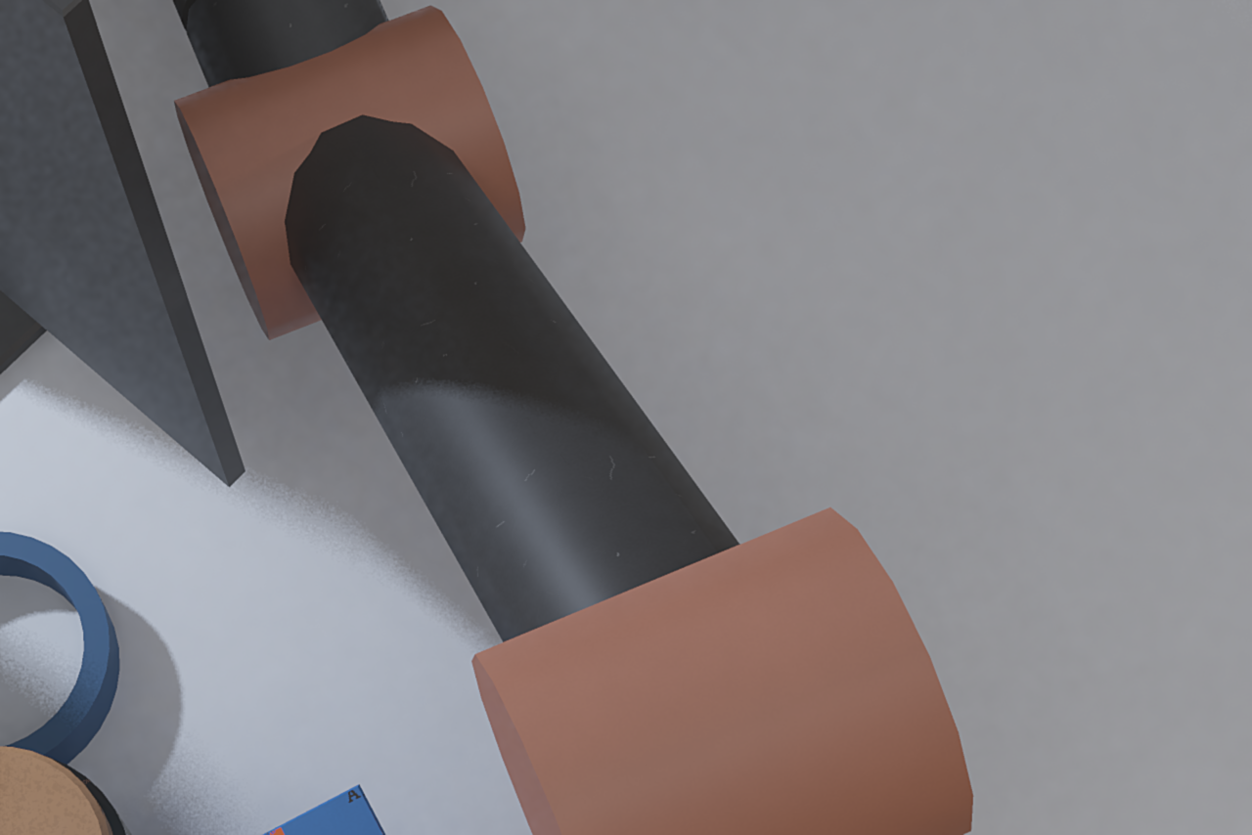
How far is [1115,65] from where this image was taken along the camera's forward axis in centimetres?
113.9

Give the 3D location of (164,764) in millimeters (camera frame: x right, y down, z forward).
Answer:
(-172, 129, 1022)

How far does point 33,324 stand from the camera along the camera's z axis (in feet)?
3.541

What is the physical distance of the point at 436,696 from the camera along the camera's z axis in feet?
3.388

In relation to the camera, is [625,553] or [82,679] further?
[82,679]

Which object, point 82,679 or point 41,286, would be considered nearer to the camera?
point 41,286

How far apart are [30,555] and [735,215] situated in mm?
310

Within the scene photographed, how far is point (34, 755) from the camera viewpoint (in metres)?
0.869

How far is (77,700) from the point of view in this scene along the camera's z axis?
3.301 ft

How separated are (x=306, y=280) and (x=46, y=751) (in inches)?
9.86

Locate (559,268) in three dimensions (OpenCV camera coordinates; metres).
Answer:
(-0.026, -0.060, 1.101)

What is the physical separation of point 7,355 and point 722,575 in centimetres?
52.4

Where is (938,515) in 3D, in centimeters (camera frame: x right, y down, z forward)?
(12.1, 3.8, 106.2)

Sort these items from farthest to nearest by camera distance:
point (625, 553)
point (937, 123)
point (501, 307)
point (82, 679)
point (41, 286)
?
1. point (937, 123)
2. point (82, 679)
3. point (41, 286)
4. point (501, 307)
5. point (625, 553)

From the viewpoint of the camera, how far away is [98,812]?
86.3cm

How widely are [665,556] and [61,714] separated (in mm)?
420

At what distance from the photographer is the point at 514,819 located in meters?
1.015

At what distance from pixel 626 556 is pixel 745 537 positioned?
15.95 inches

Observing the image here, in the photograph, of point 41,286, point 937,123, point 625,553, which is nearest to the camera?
point 625,553

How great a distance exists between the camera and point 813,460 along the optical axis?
3.512ft

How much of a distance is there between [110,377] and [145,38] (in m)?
0.244

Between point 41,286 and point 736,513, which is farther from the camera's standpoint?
point 736,513

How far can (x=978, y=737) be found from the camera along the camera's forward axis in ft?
3.373
